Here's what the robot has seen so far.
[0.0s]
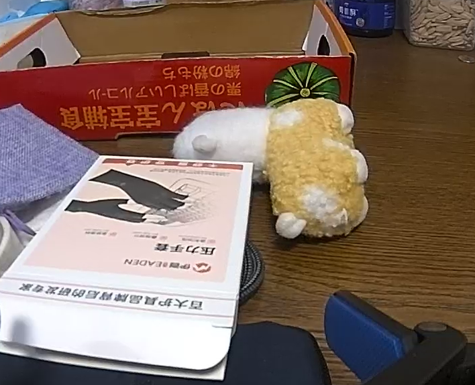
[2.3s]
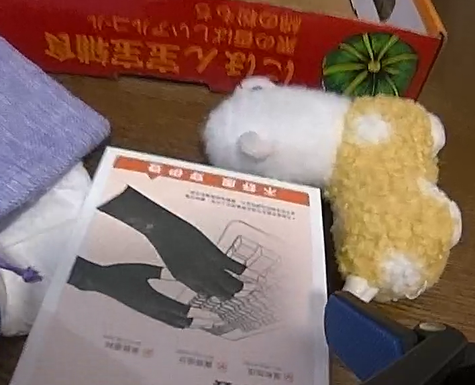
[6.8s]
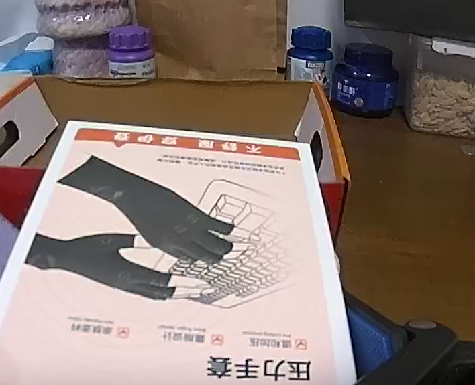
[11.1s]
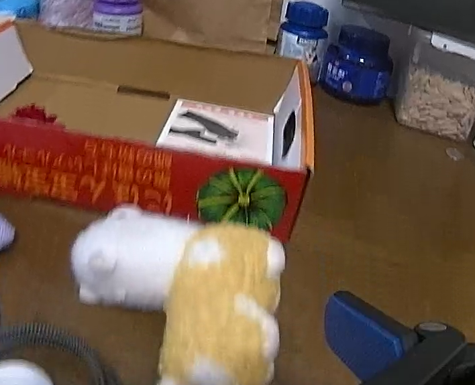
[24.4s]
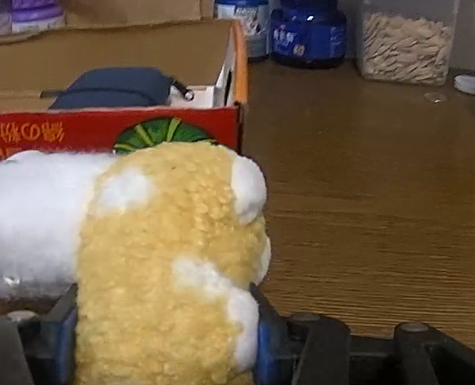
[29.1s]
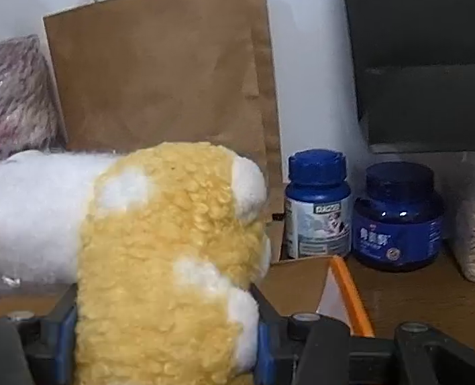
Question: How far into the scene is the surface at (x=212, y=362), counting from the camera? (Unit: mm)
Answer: 101 mm

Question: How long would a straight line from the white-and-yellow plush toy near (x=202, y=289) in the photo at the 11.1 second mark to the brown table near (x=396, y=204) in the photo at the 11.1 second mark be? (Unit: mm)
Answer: 253 mm

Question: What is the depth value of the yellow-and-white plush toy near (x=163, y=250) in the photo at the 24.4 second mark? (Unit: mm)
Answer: 117 mm

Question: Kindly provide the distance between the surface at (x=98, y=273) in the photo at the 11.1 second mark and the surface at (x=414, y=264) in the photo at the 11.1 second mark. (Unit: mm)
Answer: 240 mm

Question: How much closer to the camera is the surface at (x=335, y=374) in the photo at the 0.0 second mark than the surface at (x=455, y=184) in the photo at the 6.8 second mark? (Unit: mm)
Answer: 282 mm

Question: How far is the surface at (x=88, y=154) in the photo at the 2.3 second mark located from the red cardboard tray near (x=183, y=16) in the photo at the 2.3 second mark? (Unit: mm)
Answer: 94 mm

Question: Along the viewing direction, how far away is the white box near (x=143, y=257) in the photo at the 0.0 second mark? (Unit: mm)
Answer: 203 mm

